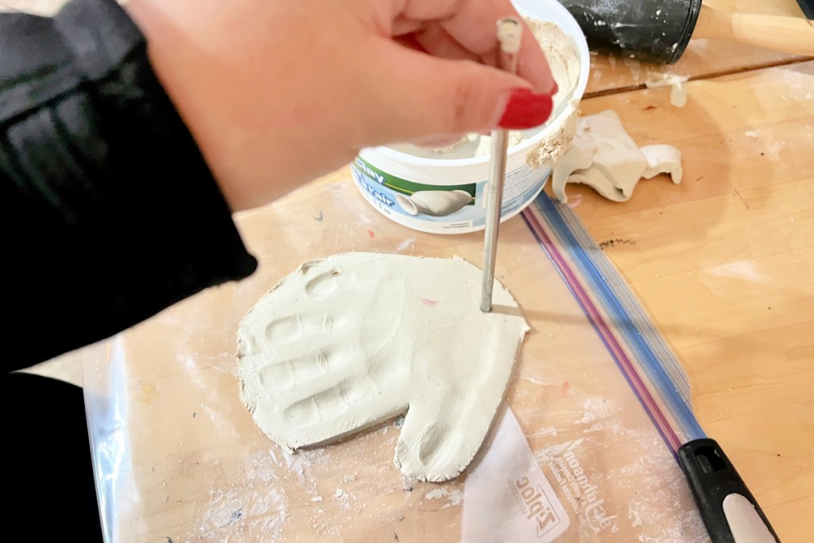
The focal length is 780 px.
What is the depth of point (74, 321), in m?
0.265
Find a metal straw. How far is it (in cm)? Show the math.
Position in the image: (498, 159)
Endpoints: (485, 310), (512, 17)
Apparent size = √((512 − 485)² + (310 − 17)²) = 294 px
True size ≈ 13.0 cm
Distance from the camera = focal length × true size ÷ apparent size = 780 × 13.0 ÷ 294 = 34.5 cm
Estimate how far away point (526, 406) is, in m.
0.416
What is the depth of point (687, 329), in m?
0.432
